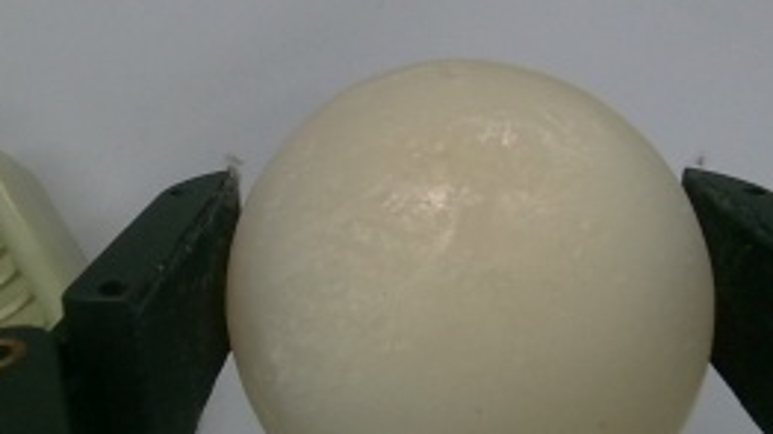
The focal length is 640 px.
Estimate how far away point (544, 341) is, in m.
0.072
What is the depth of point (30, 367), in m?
0.062
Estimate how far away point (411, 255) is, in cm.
7.4
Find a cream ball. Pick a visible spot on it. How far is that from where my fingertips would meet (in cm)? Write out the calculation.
Where the fingertips would meet: at (450, 211), depth: about 11.2 cm
Cream ball: at (473, 284), depth: about 7.3 cm
Forward = object depth - fingertip depth = 7.3 - 11.2 = -3.9 cm
Right of the fingertips: about -0.1 cm
Down from the fingertips: about 0.6 cm
Distance = sqrt(forward^2 + right^2 + down^2) = sqrt((-3.9)^2 + (-0.1)^2 + 0.6^2) = 3.9 cm
